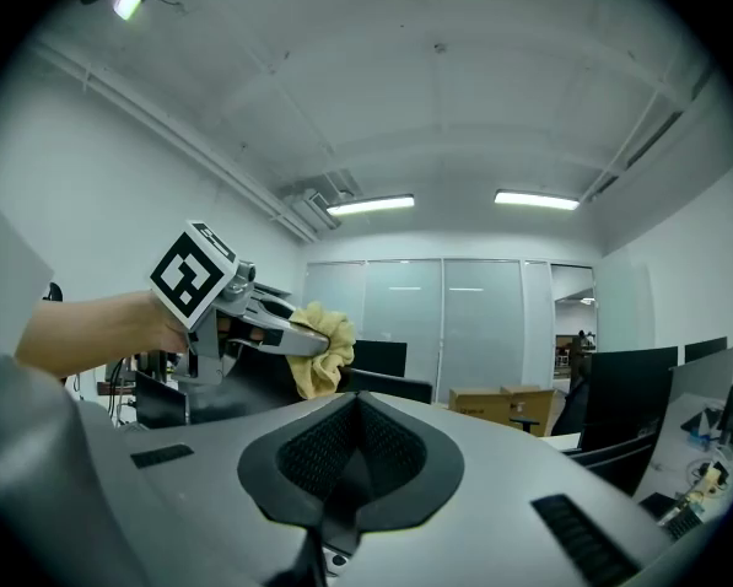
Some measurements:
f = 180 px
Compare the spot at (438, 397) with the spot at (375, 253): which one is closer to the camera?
The spot at (438, 397).

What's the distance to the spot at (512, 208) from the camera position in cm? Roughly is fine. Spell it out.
Two hundred thirty-nine centimetres.

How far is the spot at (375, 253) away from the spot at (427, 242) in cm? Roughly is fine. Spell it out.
Eighty-five centimetres.

